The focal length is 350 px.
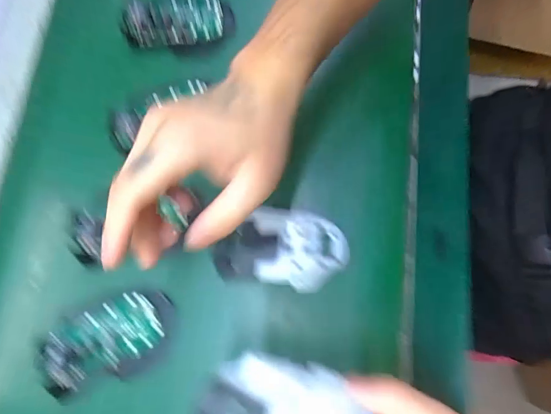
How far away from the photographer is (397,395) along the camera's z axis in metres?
0.198

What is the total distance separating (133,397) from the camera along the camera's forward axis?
28.7cm

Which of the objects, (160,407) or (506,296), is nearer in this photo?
(160,407)

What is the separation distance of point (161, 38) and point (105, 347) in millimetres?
305

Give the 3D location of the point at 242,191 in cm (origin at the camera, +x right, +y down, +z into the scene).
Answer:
(-1.9, -0.9, 20.2)

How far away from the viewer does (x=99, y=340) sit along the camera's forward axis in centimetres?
29.5

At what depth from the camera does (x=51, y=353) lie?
0.281 metres

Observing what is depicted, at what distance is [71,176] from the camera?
1.115 ft

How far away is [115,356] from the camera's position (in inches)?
11.54

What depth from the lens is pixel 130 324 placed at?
298mm

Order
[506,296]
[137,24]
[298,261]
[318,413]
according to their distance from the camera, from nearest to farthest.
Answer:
[318,413]
[298,261]
[506,296]
[137,24]

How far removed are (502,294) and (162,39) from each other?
1.392 feet

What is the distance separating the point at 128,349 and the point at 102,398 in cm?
4.3

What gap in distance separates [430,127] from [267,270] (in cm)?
21.7

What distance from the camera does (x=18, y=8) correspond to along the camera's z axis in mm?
388

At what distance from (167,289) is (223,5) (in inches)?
11.62

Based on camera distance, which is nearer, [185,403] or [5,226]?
[185,403]

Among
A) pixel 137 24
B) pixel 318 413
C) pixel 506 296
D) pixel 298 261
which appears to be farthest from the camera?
pixel 137 24

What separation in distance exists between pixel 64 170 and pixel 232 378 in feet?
0.870

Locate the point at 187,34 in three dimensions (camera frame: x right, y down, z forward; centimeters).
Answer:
(-9.1, -17.8, 36.7)

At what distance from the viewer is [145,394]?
0.288 m

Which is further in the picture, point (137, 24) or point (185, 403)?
point (137, 24)

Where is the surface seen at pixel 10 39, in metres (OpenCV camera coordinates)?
(-0.284, -0.179, 0.381)
